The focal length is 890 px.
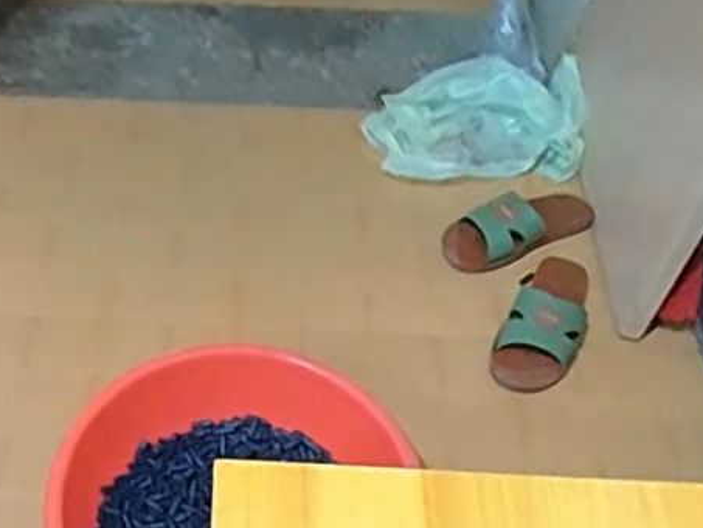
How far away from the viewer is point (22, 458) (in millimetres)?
931

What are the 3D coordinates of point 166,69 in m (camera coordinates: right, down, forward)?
(-0.298, -0.312, 1.439)

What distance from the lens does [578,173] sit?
135.3 centimetres

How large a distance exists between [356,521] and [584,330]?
0.767 metres

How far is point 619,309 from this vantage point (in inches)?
45.88

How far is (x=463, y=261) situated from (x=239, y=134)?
0.365 metres

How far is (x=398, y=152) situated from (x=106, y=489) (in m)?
0.655

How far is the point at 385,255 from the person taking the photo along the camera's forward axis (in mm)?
1244

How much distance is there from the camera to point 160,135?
1.288 m

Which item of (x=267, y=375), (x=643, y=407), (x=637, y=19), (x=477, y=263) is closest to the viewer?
(x=267, y=375)

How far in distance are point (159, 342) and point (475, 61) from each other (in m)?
0.672

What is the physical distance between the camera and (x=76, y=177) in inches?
49.20

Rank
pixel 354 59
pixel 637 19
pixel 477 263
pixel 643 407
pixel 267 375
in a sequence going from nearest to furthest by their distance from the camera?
1. pixel 267 375
2. pixel 643 407
3. pixel 477 263
4. pixel 637 19
5. pixel 354 59

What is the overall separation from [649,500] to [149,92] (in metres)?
1.188

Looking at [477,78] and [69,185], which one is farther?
[477,78]

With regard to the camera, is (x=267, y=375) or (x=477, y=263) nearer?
(x=267, y=375)

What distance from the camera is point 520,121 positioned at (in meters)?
1.328

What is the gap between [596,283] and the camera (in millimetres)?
1207

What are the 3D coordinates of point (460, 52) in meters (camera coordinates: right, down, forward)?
(0.161, -0.324, 1.462)

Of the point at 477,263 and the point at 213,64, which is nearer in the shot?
the point at 477,263

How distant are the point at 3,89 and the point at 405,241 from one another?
647 millimetres

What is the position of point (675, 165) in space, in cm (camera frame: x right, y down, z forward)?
(39.6, -11.9, 120.7)

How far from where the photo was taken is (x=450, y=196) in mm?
1289
